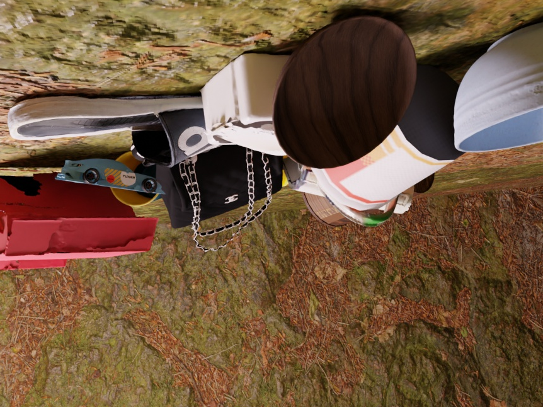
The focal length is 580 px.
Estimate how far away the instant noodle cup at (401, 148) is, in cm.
57.3
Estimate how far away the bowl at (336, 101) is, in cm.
42.9
